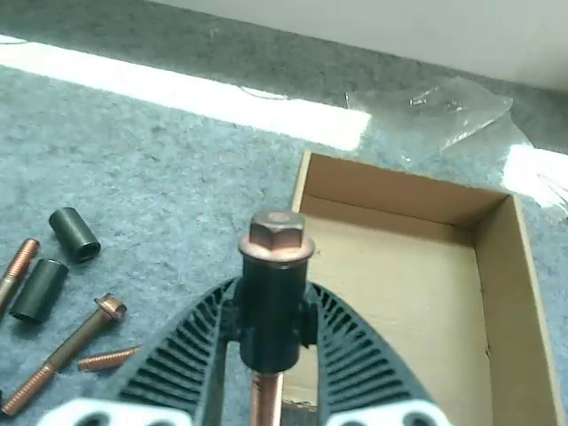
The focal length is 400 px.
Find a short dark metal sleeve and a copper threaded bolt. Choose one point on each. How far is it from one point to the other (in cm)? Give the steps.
Short dark metal sleeve: pixel (75, 237), depth ≈ 24.8 cm
Copper threaded bolt: pixel (111, 310), depth ≈ 22.8 cm
Difference in the image plane ≈ 5.1 cm
Depth difference = 24.8 - 22.8 = 2.0 cm
Total distance = √(difference in the image plane² + depth difference²) = √(5.1² + 2.0²) = 5.5 cm
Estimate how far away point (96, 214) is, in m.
0.275
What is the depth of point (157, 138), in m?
0.322
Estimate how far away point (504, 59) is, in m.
0.424
